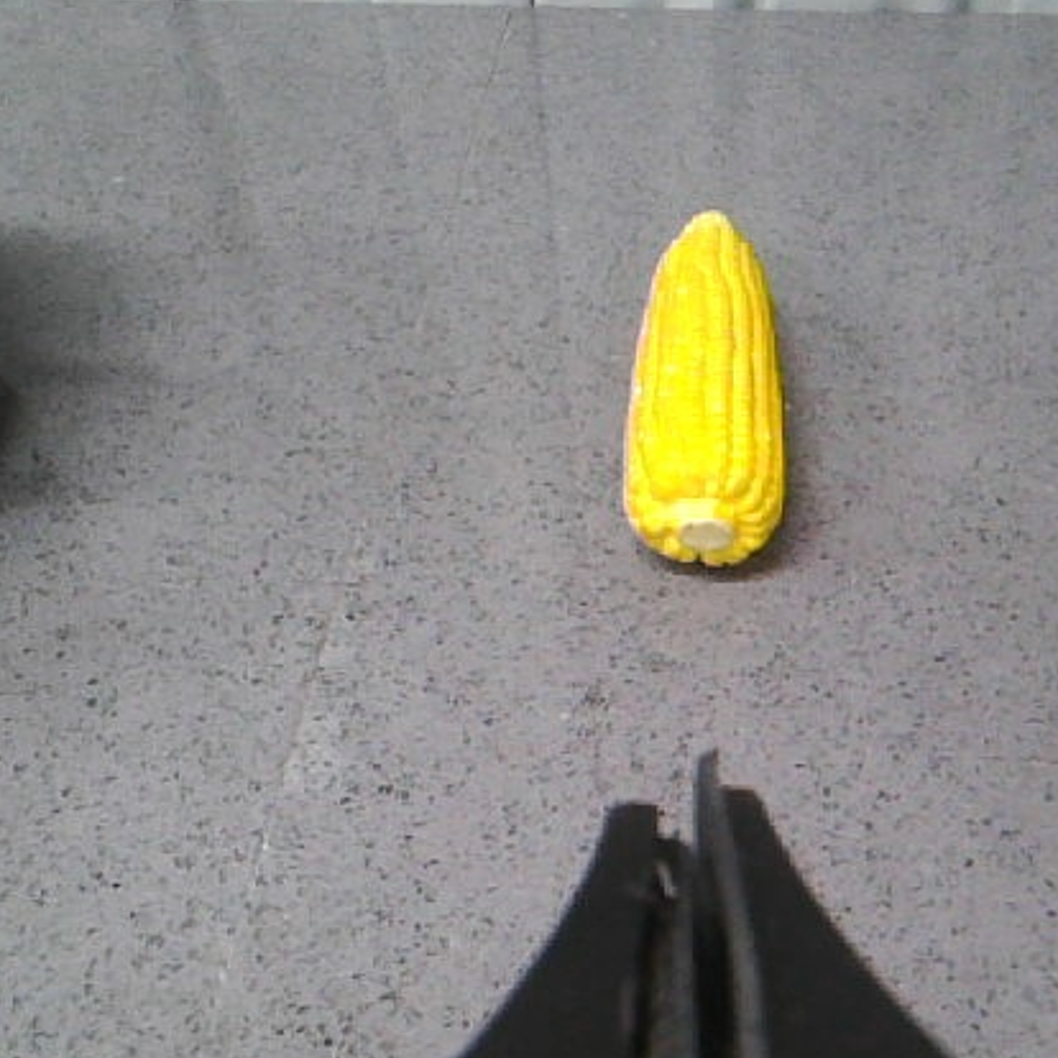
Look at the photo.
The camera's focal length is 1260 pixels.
the corn width: 2 inches
depth to the corn: 15 inches
